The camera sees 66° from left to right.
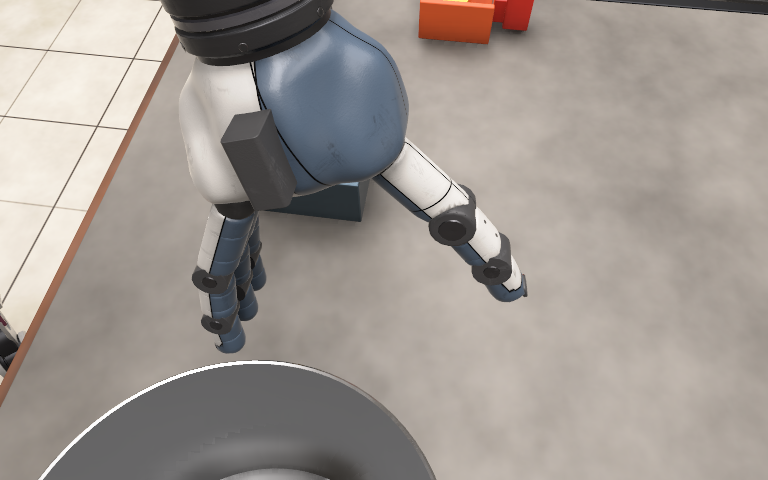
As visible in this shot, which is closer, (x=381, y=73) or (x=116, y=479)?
(x=381, y=73)

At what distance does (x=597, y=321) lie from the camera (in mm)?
550

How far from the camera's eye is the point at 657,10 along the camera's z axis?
2.574 ft

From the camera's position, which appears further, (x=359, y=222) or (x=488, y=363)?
(x=359, y=222)

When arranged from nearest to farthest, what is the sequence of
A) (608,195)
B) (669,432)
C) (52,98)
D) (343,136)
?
(343,136) < (669,432) < (608,195) < (52,98)

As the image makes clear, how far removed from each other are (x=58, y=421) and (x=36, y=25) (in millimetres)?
2163

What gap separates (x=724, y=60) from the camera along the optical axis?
73.3 cm

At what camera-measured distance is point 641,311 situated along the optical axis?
0.555 m

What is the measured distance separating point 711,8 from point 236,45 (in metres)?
0.796

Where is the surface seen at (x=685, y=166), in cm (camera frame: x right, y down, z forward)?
(33.0, -8.0, 64.6)

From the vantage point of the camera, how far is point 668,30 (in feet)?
2.504

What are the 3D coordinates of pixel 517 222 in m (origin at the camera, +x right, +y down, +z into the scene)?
(0.138, -0.018, 0.609)

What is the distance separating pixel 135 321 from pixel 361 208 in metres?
0.241

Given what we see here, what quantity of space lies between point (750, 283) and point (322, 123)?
523mm

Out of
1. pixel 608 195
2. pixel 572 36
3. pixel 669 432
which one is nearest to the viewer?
pixel 669 432

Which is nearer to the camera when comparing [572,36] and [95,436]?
[95,436]

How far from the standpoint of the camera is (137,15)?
2200mm

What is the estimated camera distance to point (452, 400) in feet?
1.682

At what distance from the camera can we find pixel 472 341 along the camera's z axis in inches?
21.30

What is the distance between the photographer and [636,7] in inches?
31.03

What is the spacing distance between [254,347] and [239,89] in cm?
37.2

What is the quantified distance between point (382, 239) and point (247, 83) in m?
0.400

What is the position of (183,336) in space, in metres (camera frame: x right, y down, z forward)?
(-0.185, 0.089, 0.547)
